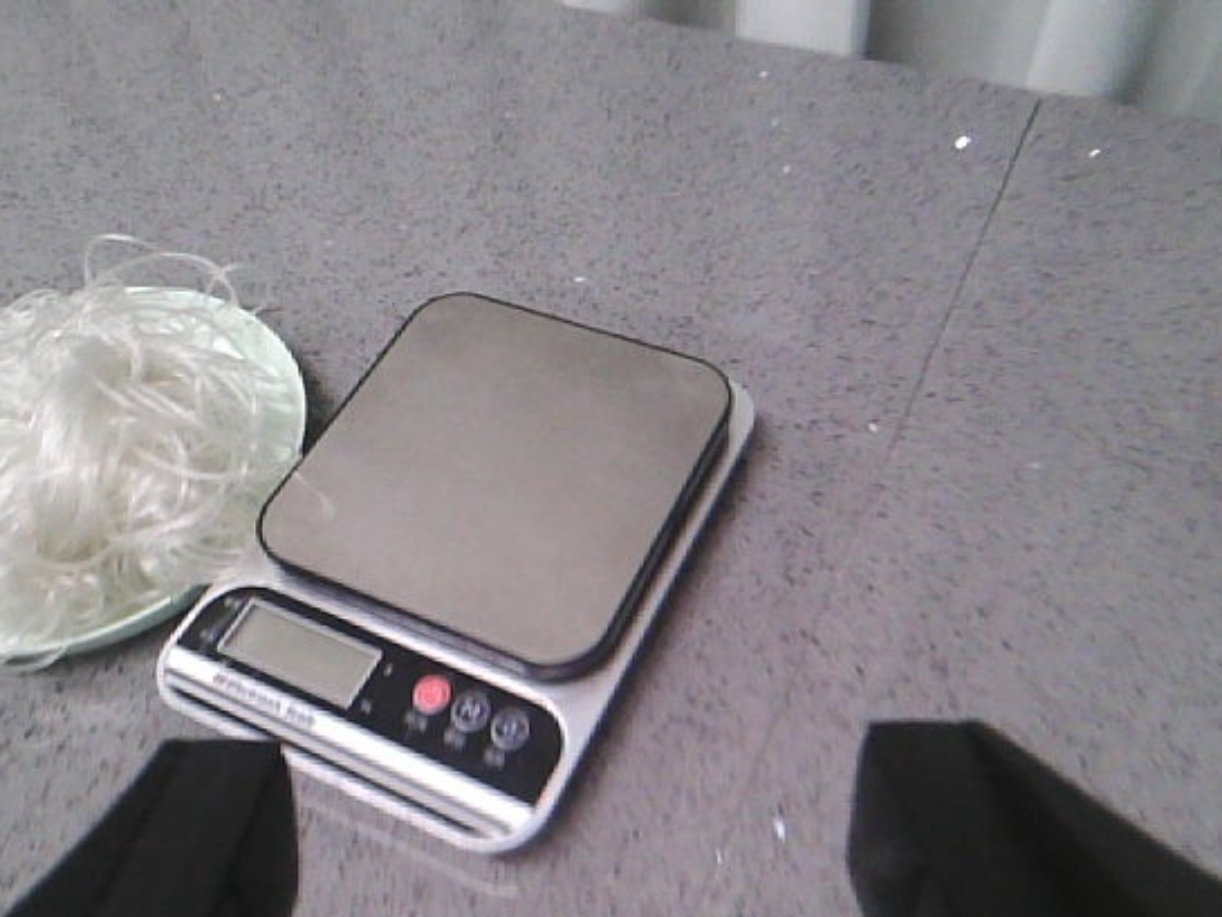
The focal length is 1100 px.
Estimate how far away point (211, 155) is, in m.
0.59
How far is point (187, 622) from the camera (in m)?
0.39
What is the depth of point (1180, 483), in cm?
41.1
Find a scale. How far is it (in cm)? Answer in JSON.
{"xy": [442, 599], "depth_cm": 36.5}
